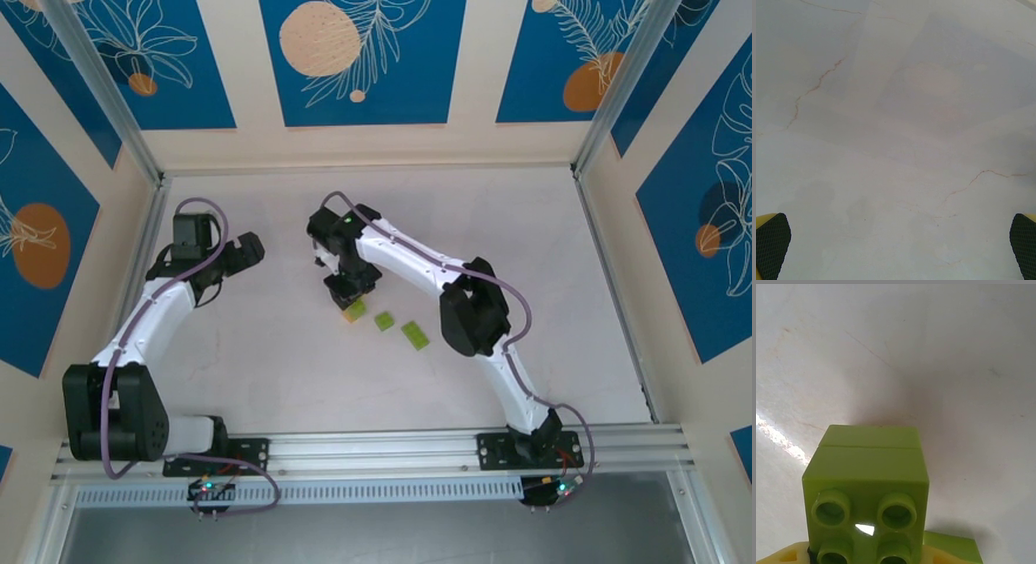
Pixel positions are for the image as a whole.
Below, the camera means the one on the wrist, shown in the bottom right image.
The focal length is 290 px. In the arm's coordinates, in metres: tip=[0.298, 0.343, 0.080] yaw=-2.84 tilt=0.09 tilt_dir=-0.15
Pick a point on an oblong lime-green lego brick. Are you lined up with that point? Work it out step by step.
Oblong lime-green lego brick: at (866, 501)
Where the gripper would land: (865, 559)
Error right in the image ~ 0.001 m
Error up in the image ~ 0.030 m
Image right, in the arm's axes = (cos(yaw), sin(yaw)) = (cos(-2.84), sin(-2.84)) = (-0.955, -0.297)
Image up, in the arm's axes = (-sin(yaw), cos(yaw)) = (0.297, -0.955)
Move = error right * image right + error up * image up = 0.001 * (-0.955, -0.297) + 0.030 * (0.297, -0.955) = (0.008, -0.029) m
New position = tip + move = (0.298, 0.343) + (0.008, -0.029) = (0.306, 0.314) m
Distance to move = sqrt(0.008**2 + (-0.029)**2) = 0.030 m
Lined up (within 0.02 m)? 0.030 >= 0.02, so no
